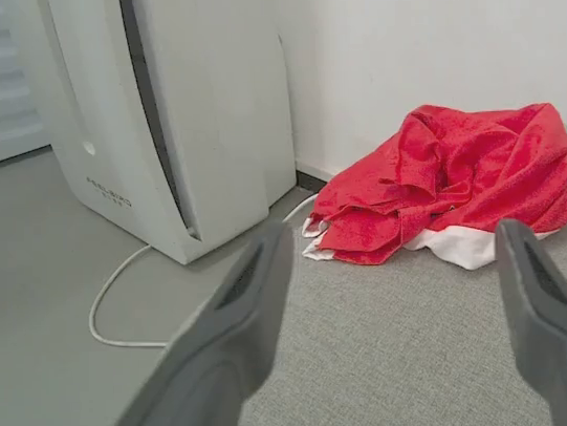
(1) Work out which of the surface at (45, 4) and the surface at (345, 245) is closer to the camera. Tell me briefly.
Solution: The surface at (345, 245) is in front.
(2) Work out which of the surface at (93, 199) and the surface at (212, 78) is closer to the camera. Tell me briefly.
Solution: The surface at (212, 78) is in front.
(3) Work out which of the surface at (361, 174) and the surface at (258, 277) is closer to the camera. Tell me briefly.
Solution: The surface at (258, 277) is in front.
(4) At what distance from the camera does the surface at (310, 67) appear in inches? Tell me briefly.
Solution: Close to 41.1 in.
